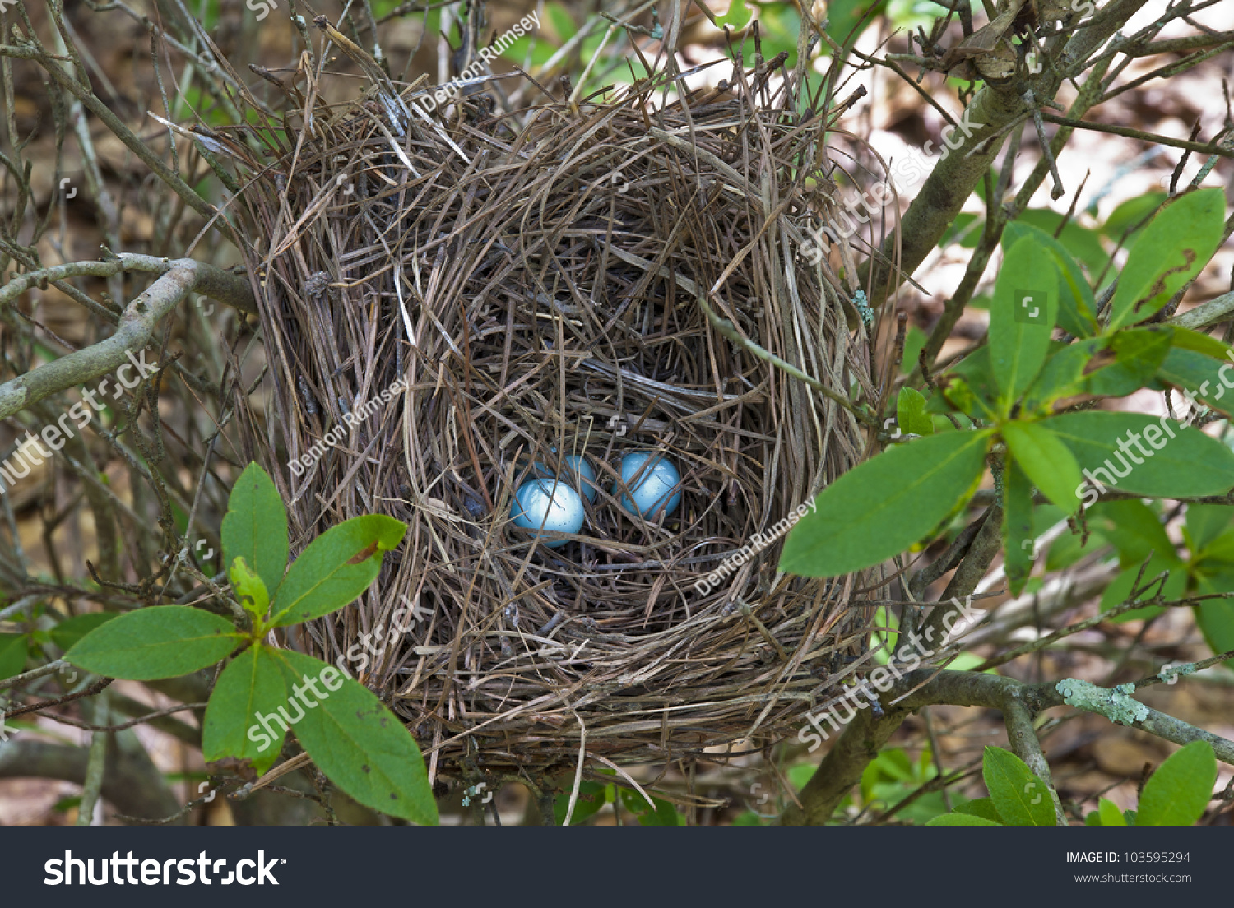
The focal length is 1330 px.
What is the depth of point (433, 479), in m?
0.413
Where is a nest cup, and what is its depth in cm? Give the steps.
Position in the image: (547, 377)
Edge pixels: (488, 101), (636, 757)
Span in pixels = √((636 − 488)² + (757 − 101)²) = 672 px
Real span ≈ 21.2 cm
Depth = focal length × real span / span in pixels = 1330 × 21.2 / 672 = 42.0 cm
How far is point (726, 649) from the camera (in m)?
0.398
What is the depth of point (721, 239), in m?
0.425
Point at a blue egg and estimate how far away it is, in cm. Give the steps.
Position in the image: (572, 471)
Edge pixels: (518, 459), (599, 486)
Span in pixels = √((599 − 518)² + (486 − 459)²) = 85 px
Real span ≈ 2.8 cm
Depth = focal length × real span / span in pixels = 1330 × 2.8 / 85 = 43.8 cm
